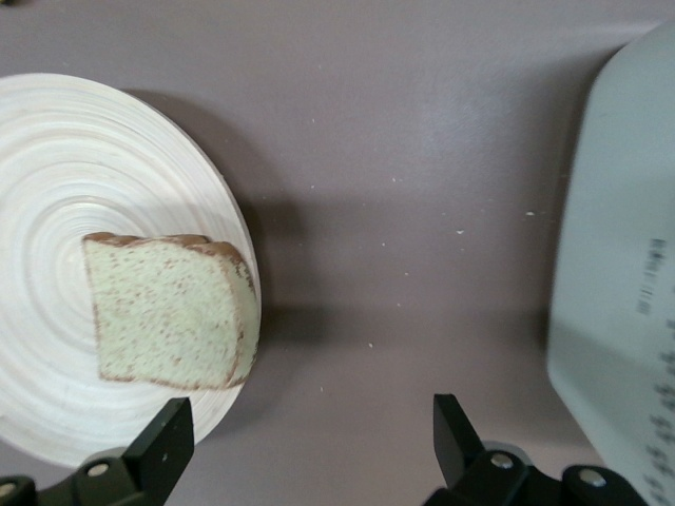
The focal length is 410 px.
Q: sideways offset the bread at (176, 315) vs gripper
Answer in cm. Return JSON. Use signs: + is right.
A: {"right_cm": -10.5}
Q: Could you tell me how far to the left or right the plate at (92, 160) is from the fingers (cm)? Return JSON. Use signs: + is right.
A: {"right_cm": -18.0}
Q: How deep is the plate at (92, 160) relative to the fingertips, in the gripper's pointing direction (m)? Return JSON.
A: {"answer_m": 0.166}
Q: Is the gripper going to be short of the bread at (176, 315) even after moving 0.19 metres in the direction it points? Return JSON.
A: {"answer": false}
